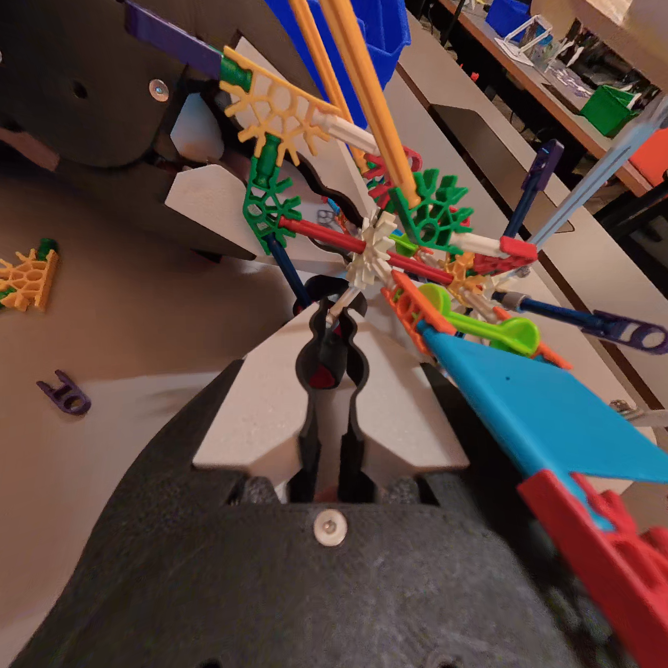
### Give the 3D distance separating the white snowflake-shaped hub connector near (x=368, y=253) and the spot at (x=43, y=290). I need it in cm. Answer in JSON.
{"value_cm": 17.2}

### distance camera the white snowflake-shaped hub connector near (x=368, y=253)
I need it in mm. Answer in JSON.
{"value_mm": 123}

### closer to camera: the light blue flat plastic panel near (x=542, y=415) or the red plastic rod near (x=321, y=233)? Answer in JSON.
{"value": "light blue flat plastic panel"}

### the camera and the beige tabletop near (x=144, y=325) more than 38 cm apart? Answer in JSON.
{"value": false}

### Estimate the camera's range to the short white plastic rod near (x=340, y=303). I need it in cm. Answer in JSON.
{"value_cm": 13.9}

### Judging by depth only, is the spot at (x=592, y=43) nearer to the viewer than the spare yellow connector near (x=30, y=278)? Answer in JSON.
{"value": false}

